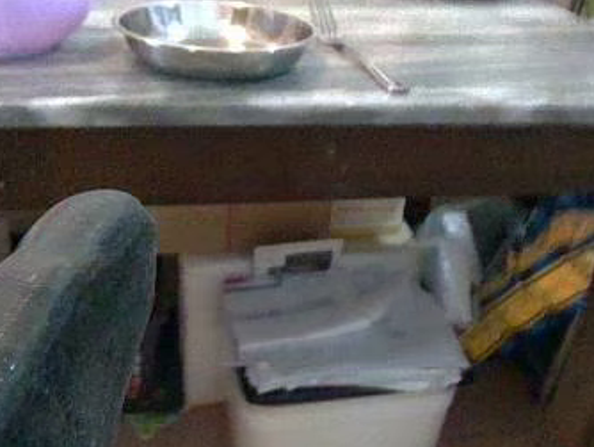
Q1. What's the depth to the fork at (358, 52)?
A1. 61.6 centimeters

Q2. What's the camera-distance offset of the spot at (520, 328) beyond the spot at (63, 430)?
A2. 101.7 centimeters

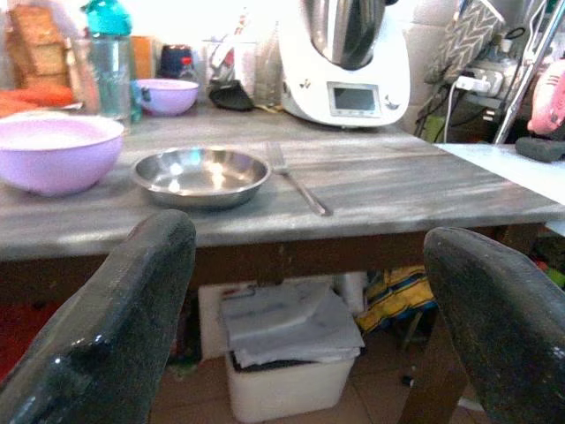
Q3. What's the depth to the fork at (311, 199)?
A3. 42.6 centimeters

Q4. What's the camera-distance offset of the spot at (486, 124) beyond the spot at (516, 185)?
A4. 31.0 centimeters

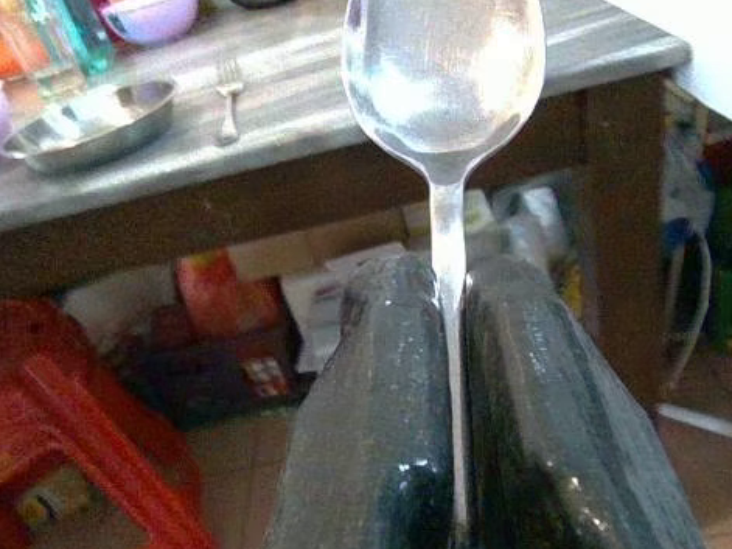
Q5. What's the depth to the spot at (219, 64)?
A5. 70.6 centimeters

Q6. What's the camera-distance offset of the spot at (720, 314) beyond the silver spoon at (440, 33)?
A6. 86.4 centimeters

